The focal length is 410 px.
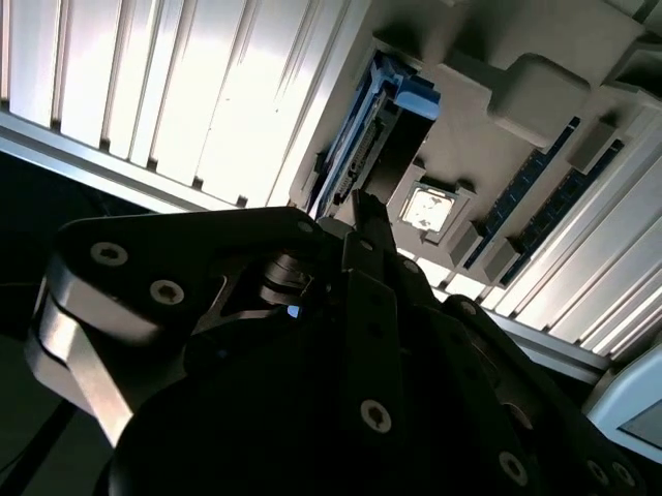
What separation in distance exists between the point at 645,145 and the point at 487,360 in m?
0.30

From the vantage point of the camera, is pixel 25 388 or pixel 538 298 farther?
pixel 25 388

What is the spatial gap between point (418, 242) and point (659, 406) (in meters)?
0.30

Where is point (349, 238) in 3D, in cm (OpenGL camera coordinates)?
(0.6, 0.2, -12.3)

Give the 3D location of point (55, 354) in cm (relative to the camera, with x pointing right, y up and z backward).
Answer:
(-5.4, -2.1, -7.9)

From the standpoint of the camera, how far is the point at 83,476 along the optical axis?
1.33 m

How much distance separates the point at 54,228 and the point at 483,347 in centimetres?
154.4

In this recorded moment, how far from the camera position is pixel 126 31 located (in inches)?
11.35

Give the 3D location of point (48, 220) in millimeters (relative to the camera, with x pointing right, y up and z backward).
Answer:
(-915, 83, -1316)

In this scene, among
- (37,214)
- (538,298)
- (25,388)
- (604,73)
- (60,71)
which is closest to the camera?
(604,73)

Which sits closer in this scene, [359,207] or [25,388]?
[359,207]

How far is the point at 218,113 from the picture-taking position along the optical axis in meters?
0.32

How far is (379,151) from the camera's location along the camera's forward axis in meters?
0.17

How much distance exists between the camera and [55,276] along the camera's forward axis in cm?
7.1

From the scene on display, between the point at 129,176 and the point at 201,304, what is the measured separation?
313 mm

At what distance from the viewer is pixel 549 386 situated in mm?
103

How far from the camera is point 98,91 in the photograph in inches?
12.21

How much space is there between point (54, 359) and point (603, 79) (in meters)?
0.35

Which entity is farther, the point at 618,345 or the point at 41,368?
the point at 618,345

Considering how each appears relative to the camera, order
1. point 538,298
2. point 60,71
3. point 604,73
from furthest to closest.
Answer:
point 538,298 > point 60,71 > point 604,73

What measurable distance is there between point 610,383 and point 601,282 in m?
0.11

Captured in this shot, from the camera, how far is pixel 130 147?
33.2 cm

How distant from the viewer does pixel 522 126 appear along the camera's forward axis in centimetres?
16.7
